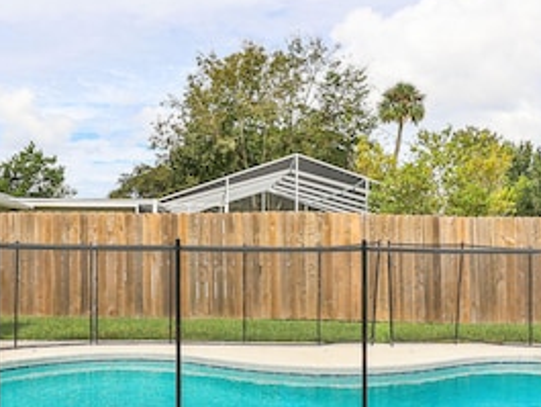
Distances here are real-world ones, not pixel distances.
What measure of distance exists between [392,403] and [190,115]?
70.5 ft

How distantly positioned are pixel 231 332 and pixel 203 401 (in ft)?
9.69

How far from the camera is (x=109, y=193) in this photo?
37.0 meters

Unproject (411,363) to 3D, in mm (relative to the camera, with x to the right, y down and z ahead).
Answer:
(1691, 1938, 8034)

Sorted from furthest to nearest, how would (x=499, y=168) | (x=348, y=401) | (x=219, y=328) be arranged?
(x=499, y=168) → (x=219, y=328) → (x=348, y=401)

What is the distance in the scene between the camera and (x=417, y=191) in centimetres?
1546

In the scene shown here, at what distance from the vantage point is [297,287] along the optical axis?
38.4 feet

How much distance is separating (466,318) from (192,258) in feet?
16.0

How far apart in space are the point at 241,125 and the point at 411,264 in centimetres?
1635

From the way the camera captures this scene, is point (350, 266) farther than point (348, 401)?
Yes

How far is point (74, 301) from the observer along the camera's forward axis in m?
11.6

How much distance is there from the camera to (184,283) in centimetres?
1171

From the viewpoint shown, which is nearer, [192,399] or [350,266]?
[192,399]

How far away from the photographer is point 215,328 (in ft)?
34.6

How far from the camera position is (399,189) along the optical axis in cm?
1545

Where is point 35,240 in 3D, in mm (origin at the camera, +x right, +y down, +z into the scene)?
(-4189, 673, 11677)

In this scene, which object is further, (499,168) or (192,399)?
(499,168)

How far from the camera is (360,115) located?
28.7 meters

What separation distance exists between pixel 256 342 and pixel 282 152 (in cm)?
1797

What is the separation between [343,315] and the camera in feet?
38.6

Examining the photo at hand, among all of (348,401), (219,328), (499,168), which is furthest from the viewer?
(499,168)

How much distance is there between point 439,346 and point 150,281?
16.7ft

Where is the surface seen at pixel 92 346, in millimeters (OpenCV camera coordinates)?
(-2394, 1933, 8764)
